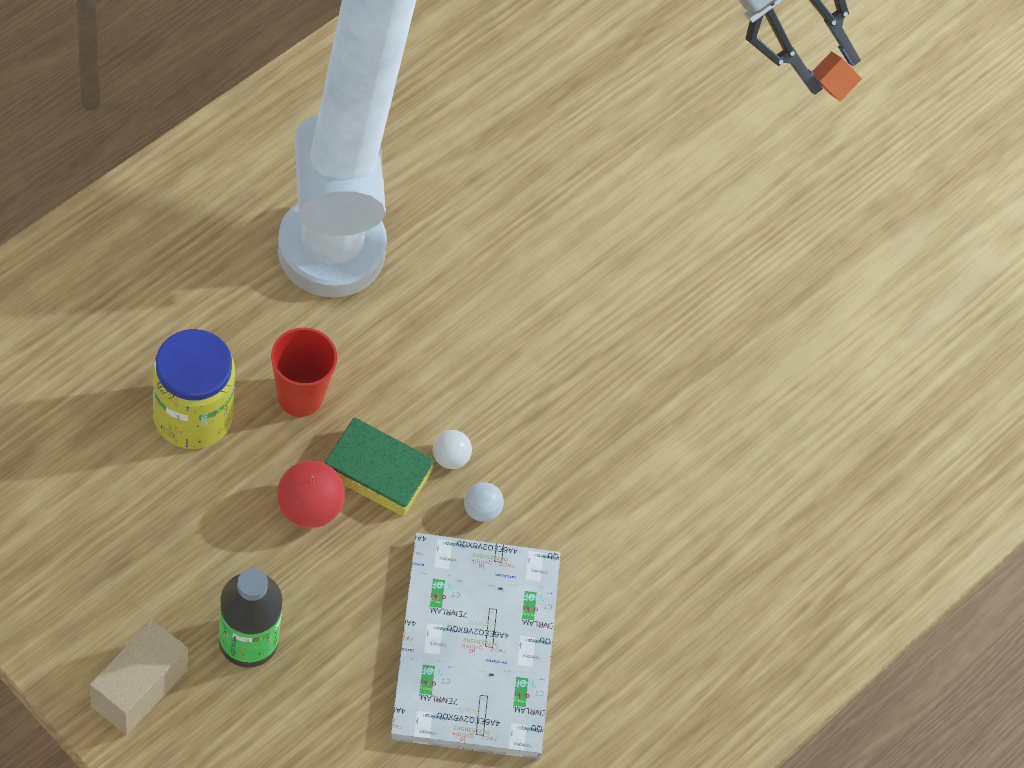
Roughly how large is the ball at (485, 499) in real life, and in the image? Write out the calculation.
Physical size ≈ 4.2 cm
Edges: (469, 515), (497, 488)
Size in the image = √((497 - 469)² + (515 - 488)²) = 39 px
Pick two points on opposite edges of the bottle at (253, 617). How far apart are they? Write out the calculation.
Physical size ≈ 6.1 cm
Edges: (220, 616), (280, 619)
Size in the image = √((280 - 220)² + (619 - 616)²) = 60 px
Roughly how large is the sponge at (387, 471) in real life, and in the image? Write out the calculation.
Physical size ≈ 10.4 cm
Edges: (336, 444), (420, 489)
Size in the image = √((420 - 336)² + (489 - 444)²) = 95 px
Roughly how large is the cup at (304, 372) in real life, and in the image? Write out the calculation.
Physical size ≈ 10.2 cm
Edges: (304, 327), (304, 416)
Size in the image = 416 - 327 = 89 px
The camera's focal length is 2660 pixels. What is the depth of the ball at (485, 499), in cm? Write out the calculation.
Distance from the camera = focal length · physical size / size in the image = 2660 · 4.2 / 39 = 286.5 cm
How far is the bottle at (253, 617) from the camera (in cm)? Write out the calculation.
Distance from the camera = focal length · physical size / size in the image = 2660 · 6.1 / 60 = 270.4 cm
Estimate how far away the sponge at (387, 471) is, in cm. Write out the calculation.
Distance from the camera = focal length · physical size / size in the image = 2660 · 10.4 / 95 = 291.2 cm
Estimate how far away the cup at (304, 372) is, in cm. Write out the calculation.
Distance from the camera = focal length · physical size / size in the image = 2660 · 10.2 / 89 = 304.9 cm
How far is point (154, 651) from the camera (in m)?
2.714
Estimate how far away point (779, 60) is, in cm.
276.2
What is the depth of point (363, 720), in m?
2.773
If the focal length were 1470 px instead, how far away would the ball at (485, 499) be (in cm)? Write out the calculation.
Distance from the camera = focal length · physical size / size in the image = 1470 · 4.2 / 39 = 158.3 cm
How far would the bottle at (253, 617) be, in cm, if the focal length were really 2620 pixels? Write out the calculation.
Distance from the camera = focal length · physical size / size in the image = 2620 · 6.1 / 60 = 266.4 cm
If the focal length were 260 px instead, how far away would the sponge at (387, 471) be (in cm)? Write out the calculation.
Distance from the camera = focal length · physical size / size in the image = 260 · 10.4 / 95 = 28.5 cm
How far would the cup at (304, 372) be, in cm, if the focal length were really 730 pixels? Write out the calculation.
Distance from the camera = focal length · physical size / size in the image = 730 · 10.2 / 89 = 83.7 cm
